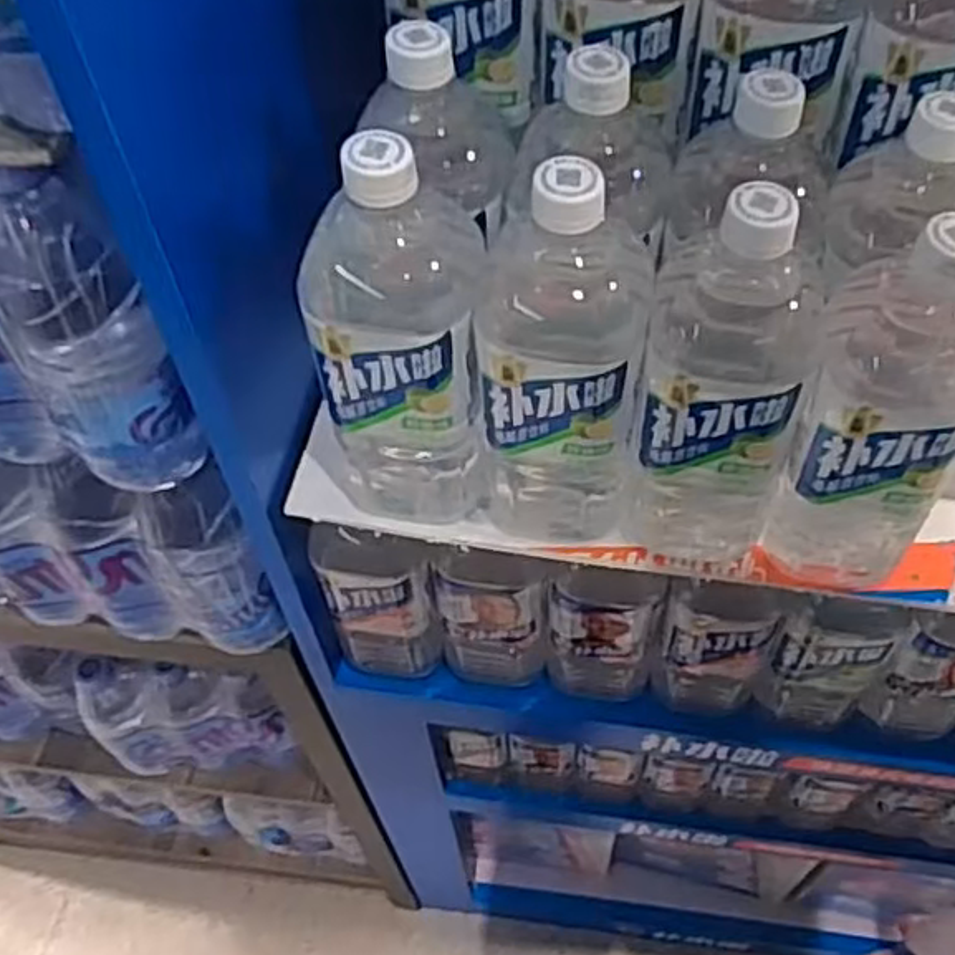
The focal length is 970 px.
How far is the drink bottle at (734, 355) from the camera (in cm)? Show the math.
Opposite edges: (761, 180), (690, 573)
Actual span ≈ 20.1 cm
Span in the image = √((761 - 690)² + (573 - 180)²) = 399 px
Depth = focal length × actual span / span in the image = 970 × 20.1 / 399 = 48.9 cm
